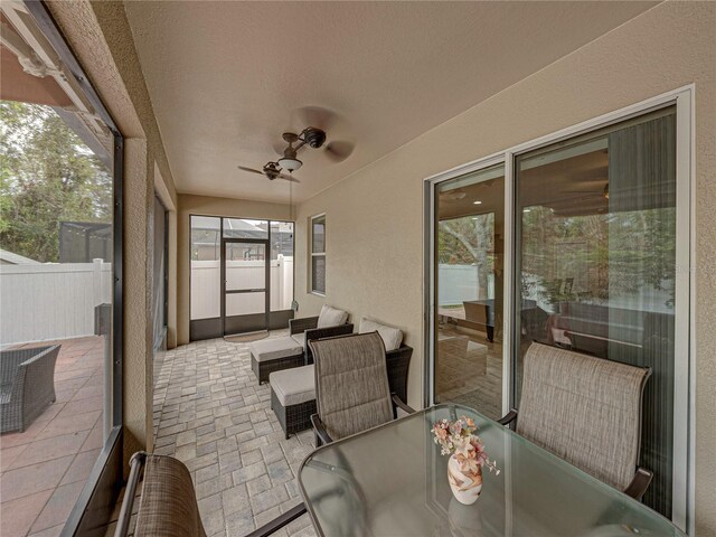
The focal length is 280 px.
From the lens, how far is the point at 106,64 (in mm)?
1310

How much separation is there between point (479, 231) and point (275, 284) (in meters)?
4.90

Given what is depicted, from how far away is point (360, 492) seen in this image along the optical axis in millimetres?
1162

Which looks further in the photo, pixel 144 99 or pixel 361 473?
pixel 144 99

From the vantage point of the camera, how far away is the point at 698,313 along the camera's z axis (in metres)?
1.27

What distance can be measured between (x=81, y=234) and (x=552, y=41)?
2707mm

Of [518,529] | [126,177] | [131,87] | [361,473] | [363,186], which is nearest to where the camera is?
[518,529]

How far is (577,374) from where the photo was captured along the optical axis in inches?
57.6

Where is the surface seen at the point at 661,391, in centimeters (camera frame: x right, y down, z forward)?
(154, 62, 142)

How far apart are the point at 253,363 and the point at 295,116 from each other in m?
3.03

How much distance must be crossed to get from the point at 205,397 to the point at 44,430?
2327 mm

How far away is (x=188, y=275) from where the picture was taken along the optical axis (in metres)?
5.29

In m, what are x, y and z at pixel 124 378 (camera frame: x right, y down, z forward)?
(-1.57, 0.74, 1.88)

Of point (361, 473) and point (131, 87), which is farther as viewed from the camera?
point (131, 87)

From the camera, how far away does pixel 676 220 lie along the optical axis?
135 cm

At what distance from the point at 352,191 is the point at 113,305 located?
9.77 feet

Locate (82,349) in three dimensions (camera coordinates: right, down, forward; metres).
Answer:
(-1.43, 0.42, 1.45)

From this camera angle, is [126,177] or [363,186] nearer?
[126,177]

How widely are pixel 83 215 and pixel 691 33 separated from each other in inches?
118

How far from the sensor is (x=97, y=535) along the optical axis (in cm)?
147

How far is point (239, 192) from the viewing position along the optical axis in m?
5.12

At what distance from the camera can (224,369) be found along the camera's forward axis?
13.3ft

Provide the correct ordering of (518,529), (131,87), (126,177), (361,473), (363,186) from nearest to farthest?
(518,529)
(361,473)
(131,87)
(126,177)
(363,186)
